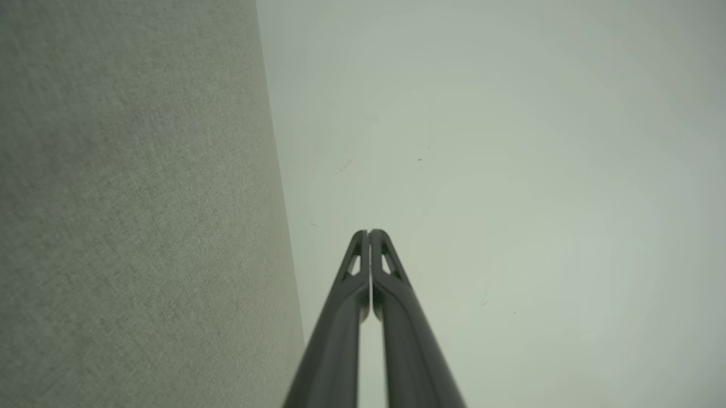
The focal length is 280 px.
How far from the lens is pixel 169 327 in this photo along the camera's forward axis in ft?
0.505

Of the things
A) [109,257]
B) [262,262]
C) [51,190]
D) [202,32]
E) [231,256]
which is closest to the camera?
[51,190]

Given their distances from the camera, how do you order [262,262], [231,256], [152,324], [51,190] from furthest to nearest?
1. [262,262]
2. [231,256]
3. [152,324]
4. [51,190]

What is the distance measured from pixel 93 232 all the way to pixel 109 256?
1.4 centimetres

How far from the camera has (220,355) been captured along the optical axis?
213 millimetres

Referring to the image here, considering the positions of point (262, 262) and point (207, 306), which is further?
point (262, 262)

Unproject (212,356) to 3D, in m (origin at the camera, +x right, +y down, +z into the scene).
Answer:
(-0.108, 0.117, 0.201)

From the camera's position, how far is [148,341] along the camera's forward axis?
0.140 m

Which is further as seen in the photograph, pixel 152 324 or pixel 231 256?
pixel 231 256

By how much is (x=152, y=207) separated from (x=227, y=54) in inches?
5.10

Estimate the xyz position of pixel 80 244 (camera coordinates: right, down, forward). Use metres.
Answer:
(-0.109, 0.019, 0.105)

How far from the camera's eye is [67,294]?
10.1 cm

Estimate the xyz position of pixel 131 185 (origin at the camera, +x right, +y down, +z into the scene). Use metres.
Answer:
(-0.105, -0.005, 0.126)

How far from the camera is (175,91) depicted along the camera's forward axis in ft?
0.496

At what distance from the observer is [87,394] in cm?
10.8

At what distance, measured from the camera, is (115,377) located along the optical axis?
0.122m

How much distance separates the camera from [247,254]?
0.258 meters

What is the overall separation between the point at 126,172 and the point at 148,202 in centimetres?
1.9

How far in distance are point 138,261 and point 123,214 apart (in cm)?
2.5

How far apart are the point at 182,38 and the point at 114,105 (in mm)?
64

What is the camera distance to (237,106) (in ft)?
0.748

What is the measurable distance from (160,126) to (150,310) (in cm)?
9.5
